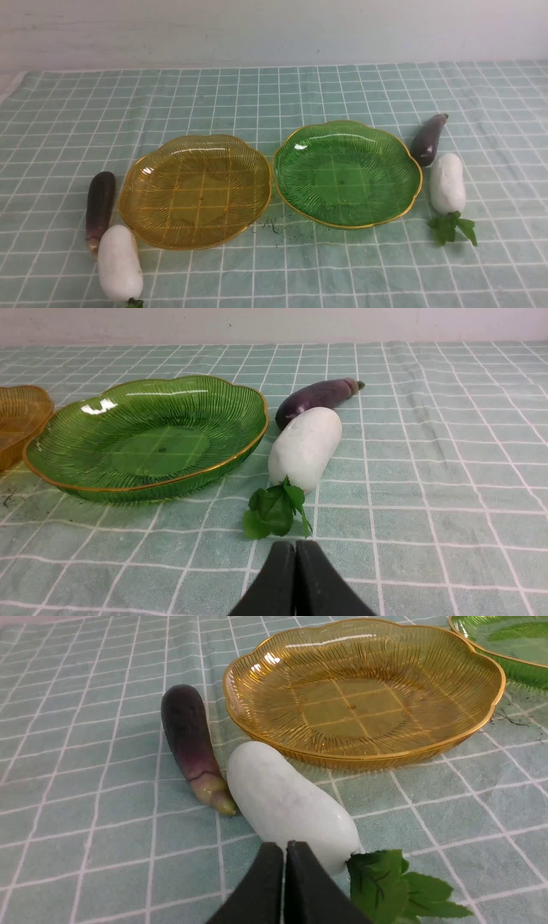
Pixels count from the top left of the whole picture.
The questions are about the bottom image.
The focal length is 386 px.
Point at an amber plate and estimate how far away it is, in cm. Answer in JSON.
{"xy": [385, 759], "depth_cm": 27.6}
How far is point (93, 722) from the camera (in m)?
0.41
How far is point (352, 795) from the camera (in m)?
0.30
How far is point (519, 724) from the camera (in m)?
0.34
